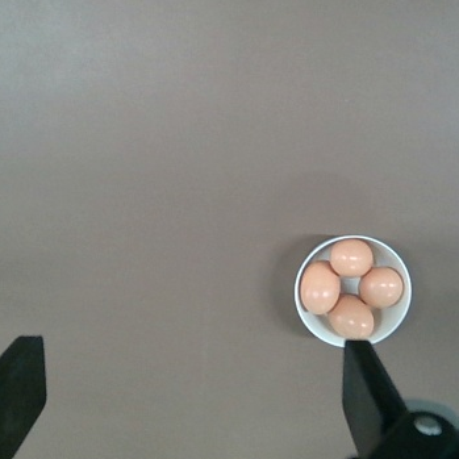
The side-to-side move that centers the gripper on the bowl located at (388, 320) is 17.7 centimetres right.
The forward offset of the bowl located at (388, 320) from the gripper's fingertips along the approach axis is 34.8 centimetres.
